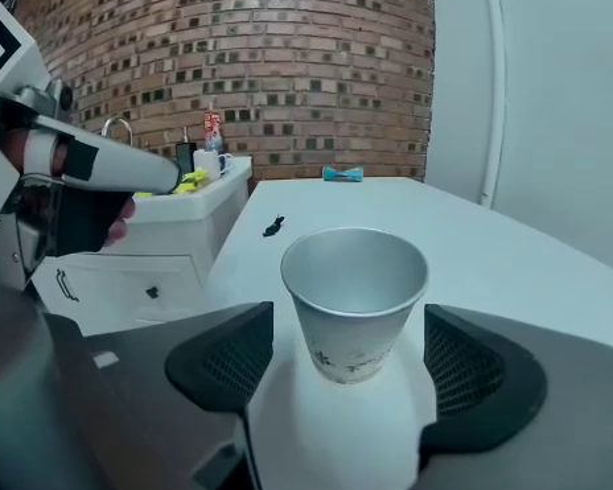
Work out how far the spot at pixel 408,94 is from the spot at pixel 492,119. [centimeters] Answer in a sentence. Measured point to point, the spot at pixel 408,94 and the spot at pixel 492,119 are 42.0cm apart.
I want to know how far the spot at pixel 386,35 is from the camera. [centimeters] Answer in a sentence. The spot at pixel 386,35 is at a depth of 52.2cm.
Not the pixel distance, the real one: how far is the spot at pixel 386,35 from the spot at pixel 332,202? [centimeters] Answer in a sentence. As the crow flies, the spot at pixel 386,35 to the spot at pixel 332,202 is 85.2cm.
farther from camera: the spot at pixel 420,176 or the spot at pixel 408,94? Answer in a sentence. Ranking the spot at pixel 420,176 and the spot at pixel 408,94 by depth, the farther comes out as the spot at pixel 420,176.
